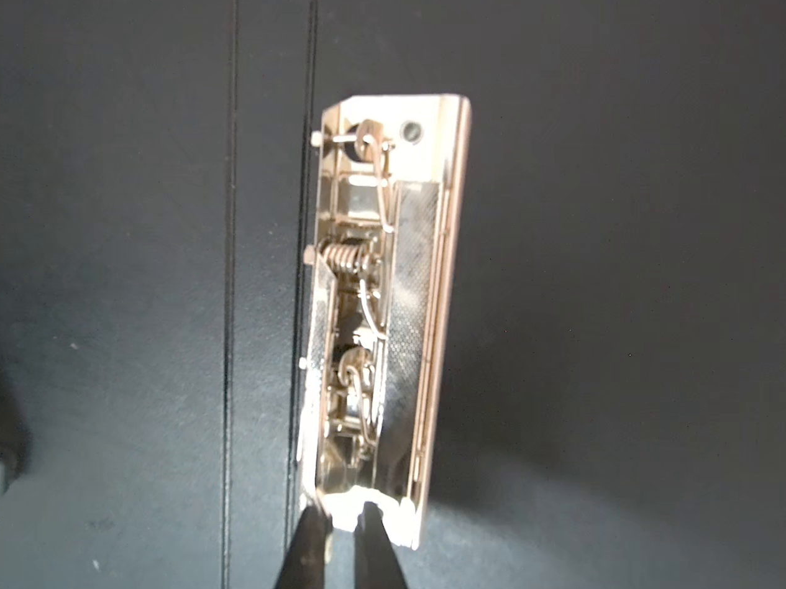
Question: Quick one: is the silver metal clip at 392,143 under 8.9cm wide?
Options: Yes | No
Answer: Yes

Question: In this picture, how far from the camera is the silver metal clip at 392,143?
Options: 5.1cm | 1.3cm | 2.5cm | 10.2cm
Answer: 10.2cm

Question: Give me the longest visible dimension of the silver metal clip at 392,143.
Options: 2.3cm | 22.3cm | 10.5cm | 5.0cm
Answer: 10.5cm

